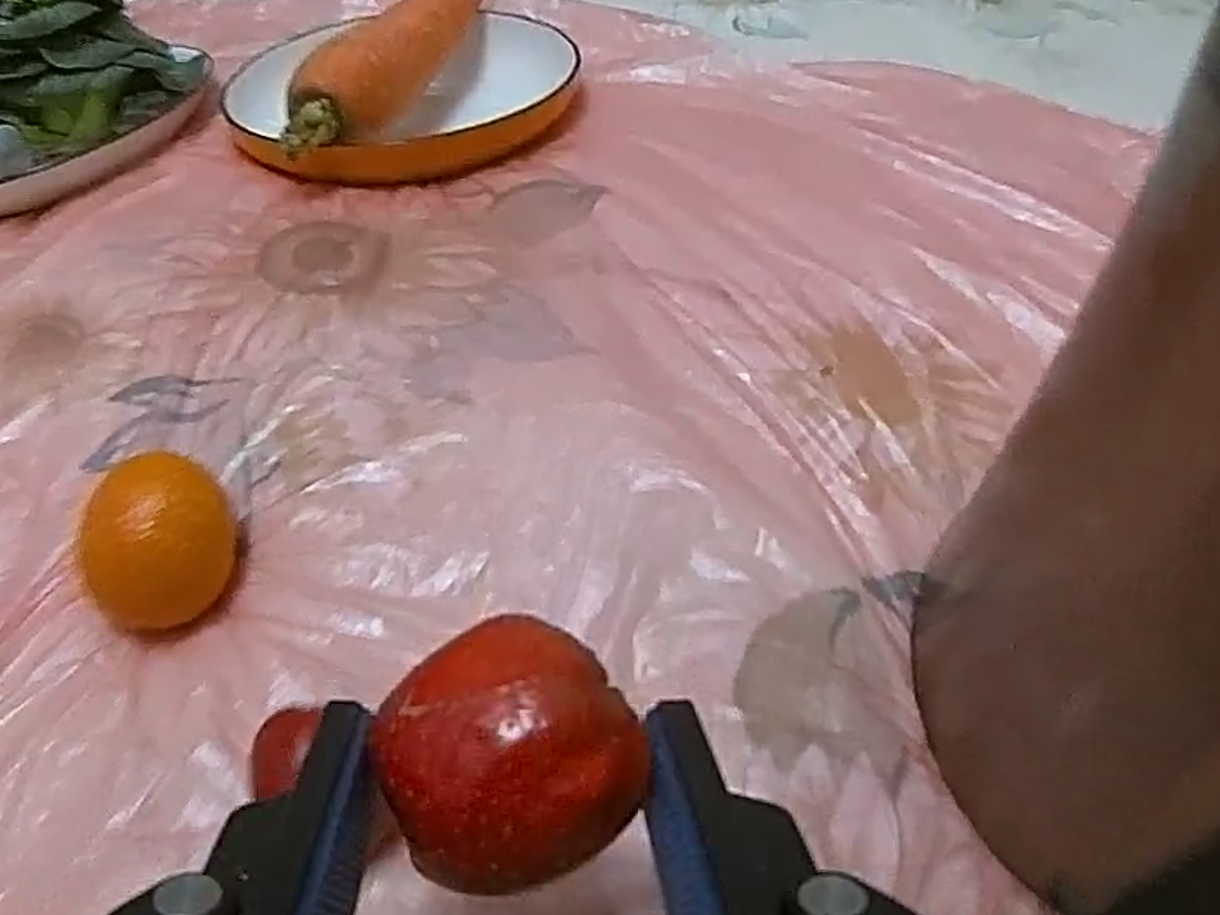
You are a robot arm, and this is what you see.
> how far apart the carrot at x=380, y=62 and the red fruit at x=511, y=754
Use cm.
about 34 cm
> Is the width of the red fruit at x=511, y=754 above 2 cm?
yes
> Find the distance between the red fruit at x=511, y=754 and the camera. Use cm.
about 10 cm
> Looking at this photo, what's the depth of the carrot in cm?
about 35 cm
